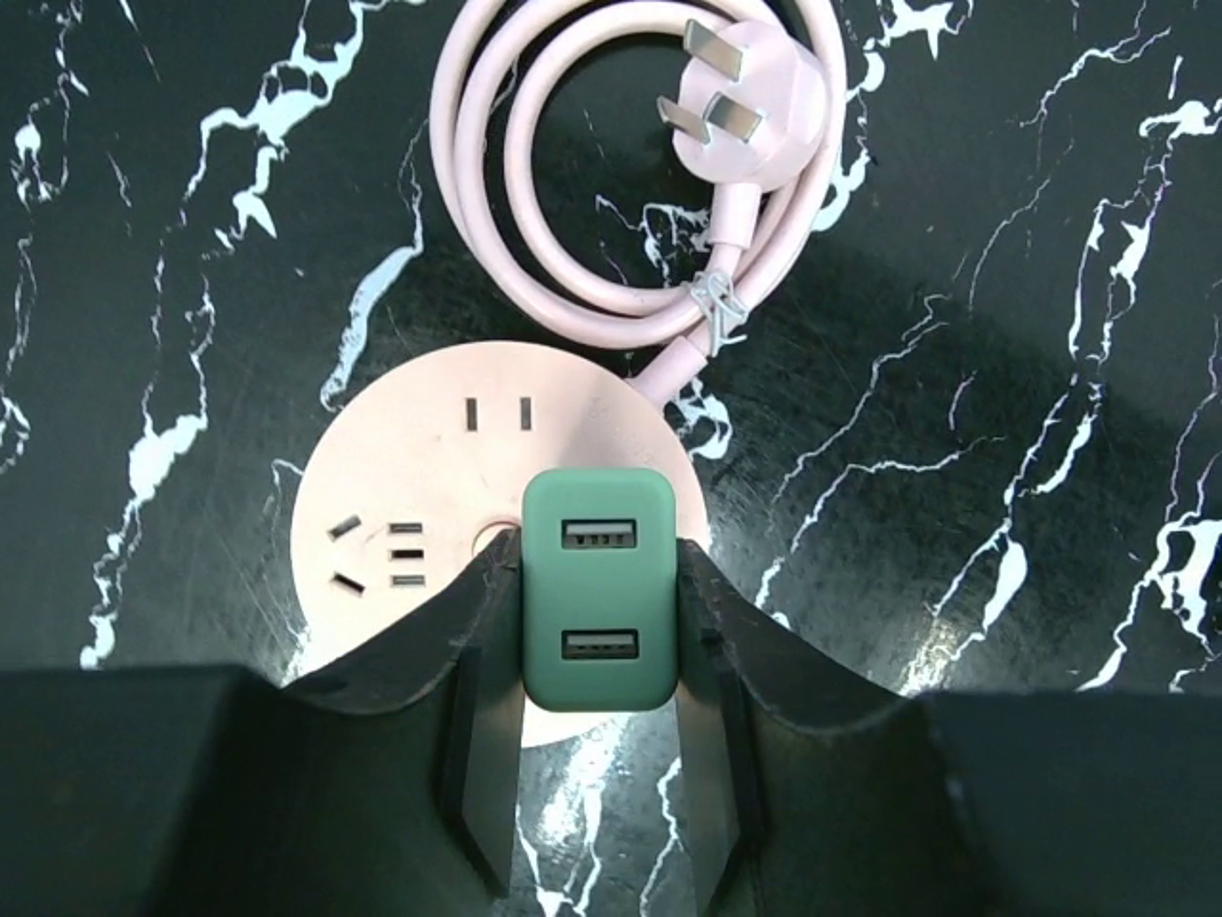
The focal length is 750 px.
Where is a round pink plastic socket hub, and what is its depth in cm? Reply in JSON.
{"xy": [403, 461], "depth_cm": 16.6}
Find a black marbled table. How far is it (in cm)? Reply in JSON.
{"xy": [193, 287], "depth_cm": 19.4}
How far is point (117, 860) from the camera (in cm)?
3.2
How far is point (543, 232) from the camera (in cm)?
19.0
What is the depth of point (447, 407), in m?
0.165
